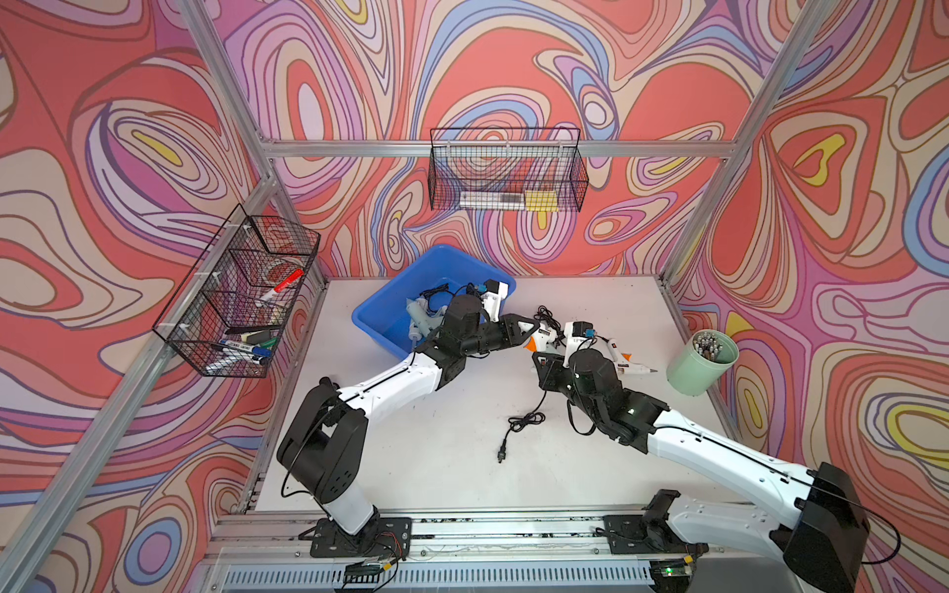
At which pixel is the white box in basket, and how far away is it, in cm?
(500, 200), 84.8 cm
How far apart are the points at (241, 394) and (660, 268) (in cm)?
130.4
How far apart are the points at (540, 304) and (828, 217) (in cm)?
66.2
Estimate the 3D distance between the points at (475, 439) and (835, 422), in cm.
71.8
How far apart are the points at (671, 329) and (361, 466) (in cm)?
98.5
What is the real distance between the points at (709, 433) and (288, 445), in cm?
57.1
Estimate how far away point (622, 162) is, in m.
0.975
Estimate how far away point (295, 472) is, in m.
0.464
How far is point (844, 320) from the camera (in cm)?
65.9
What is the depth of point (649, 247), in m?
1.193
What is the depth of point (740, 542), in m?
0.523
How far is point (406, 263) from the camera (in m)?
1.221
